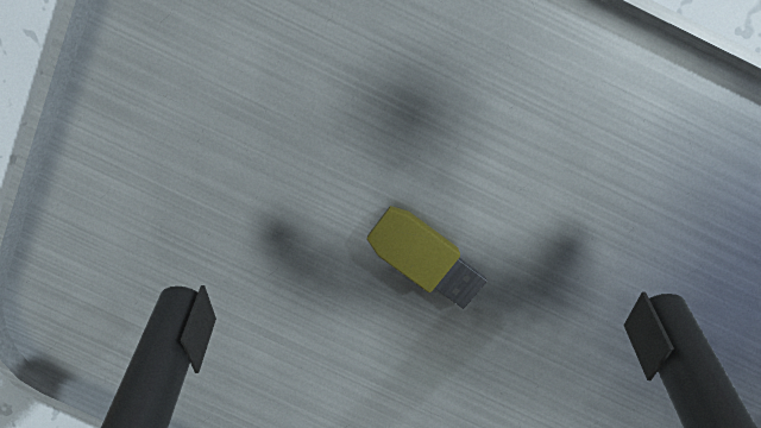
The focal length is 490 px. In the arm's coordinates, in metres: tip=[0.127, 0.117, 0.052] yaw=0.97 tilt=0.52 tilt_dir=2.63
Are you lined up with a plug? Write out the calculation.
Plug: at (425, 256)
Spot straight below the gripper: (419, 270)
Offset right in the picture ≈ 0.002 m
Offset up in the picture ≈ 0.004 m
Picture right, in the arm's axes = (cos(yaw), sin(yaw)) = (cos(0.97), sin(0.97)) = (0.565, 0.825)
Picture up, in the arm's axes = (-sin(yaw), cos(yaw)) = (-0.825, 0.565)
Move = offset right × picture right + offset up × picture up = 0.002 × (0.565, 0.825) + 0.004 × (-0.825, 0.565) = (-0.002, 0.004) m
Target = tip + move = (0.127, 0.117) + (-0.002, 0.004) = (0.125, 0.121) m
Distance to move = √((-0.002)² + 0.004²) = 0.004 m
Lined up (within 0.02 m)? 0.004 < 0.02, so yes
